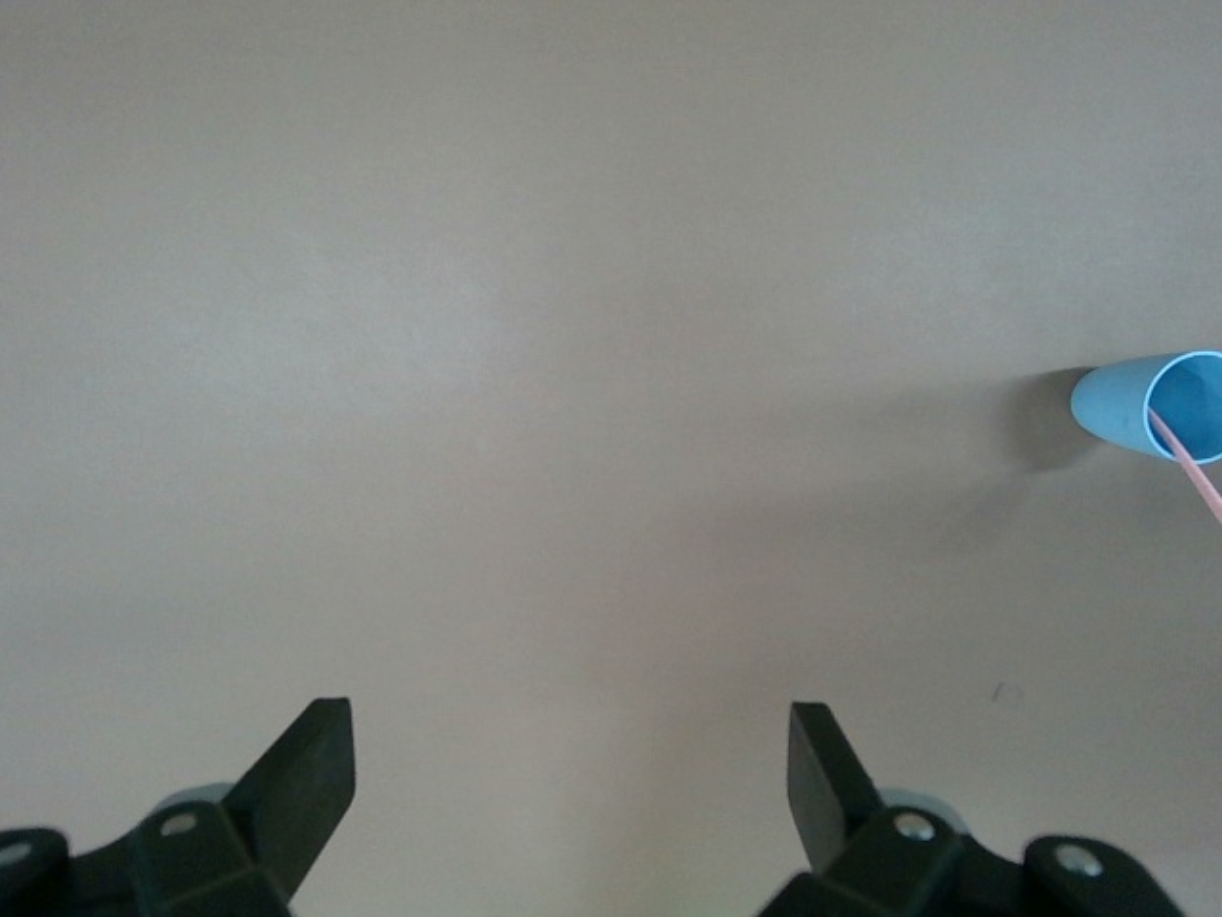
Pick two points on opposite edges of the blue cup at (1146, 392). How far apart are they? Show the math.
Physical span ≈ 6.8 cm
Opposite edges: (1146, 358), (1146, 453)
Span in the image = 453 - 358 = 95 px
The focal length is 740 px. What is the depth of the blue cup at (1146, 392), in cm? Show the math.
Distance from the camera = focal length · physical span / span in the image = 740 · 6.8 / 95 = 53.0 cm
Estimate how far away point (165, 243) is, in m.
0.58
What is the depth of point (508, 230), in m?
0.58
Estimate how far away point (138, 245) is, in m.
0.58
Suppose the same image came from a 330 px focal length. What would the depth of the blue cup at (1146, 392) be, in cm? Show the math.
Distance from the camera = focal length · physical span / span in the image = 330 · 6.8 / 95 = 23.6 cm
